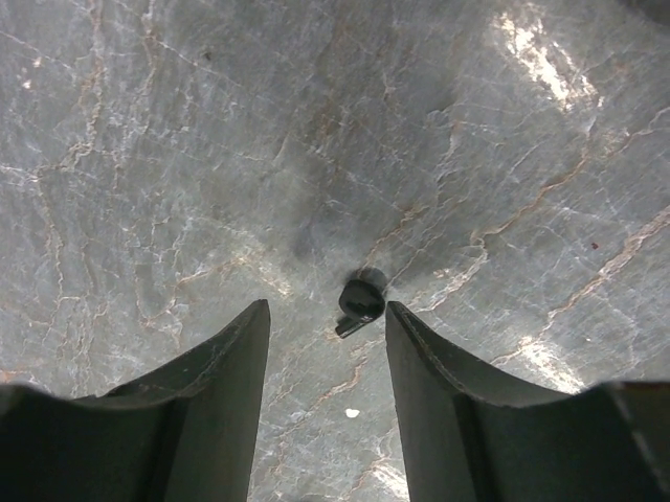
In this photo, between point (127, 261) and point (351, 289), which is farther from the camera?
point (127, 261)

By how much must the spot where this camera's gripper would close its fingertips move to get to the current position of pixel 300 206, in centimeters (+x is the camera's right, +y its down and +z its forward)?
(-1.0, -3.7, 0.2)

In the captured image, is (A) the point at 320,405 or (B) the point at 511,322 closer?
(B) the point at 511,322

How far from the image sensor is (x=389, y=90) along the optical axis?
0.409 ft

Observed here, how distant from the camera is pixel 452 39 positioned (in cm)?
11.5

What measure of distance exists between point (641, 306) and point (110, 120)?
0.664 ft

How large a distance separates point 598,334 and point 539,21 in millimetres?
112

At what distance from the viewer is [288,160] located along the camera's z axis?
0.468ft

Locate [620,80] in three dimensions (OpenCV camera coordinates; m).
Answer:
(0.079, -0.047, 0.112)

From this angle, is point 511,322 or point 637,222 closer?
point 637,222

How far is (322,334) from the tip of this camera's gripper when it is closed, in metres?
0.034

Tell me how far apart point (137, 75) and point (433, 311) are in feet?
0.451

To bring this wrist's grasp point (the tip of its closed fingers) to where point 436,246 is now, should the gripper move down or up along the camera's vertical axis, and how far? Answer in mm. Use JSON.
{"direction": "up", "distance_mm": 23}

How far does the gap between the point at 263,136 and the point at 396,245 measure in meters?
0.061

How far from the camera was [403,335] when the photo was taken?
0.111 meters

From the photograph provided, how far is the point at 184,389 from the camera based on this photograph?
2.83 inches

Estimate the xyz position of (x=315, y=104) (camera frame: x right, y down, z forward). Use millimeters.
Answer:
(-6, -48, 131)

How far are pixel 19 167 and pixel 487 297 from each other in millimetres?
196

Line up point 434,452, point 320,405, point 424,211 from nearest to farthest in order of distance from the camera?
point 434,452
point 424,211
point 320,405

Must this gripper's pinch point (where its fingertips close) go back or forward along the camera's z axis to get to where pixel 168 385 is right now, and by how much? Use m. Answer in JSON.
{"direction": "back", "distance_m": 0.074}

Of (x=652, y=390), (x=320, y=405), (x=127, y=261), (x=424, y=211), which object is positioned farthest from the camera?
(x=320, y=405)

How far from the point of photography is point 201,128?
5.63 inches

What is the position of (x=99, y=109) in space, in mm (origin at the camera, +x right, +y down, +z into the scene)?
(-85, -52, 147)

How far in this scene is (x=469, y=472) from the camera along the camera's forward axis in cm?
6.2

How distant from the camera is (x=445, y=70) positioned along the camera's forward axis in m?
0.119

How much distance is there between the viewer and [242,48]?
0.127m

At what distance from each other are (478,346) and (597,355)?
0.044 meters
